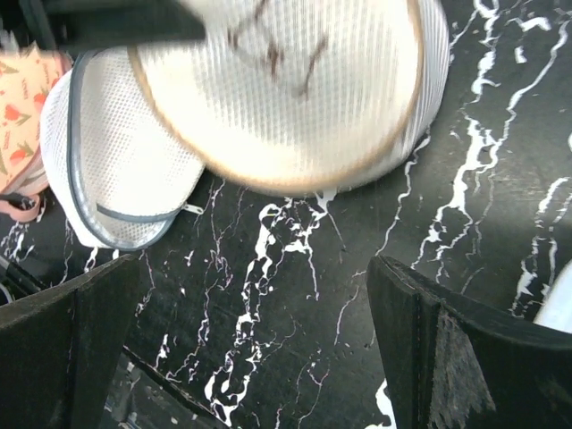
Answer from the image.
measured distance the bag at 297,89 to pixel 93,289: 0.153 meters.
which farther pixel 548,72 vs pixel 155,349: Pixel 155,349.
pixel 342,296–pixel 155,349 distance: 0.216 meters.
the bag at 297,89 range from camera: 0.216 meters.
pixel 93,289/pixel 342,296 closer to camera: Pixel 93,289.
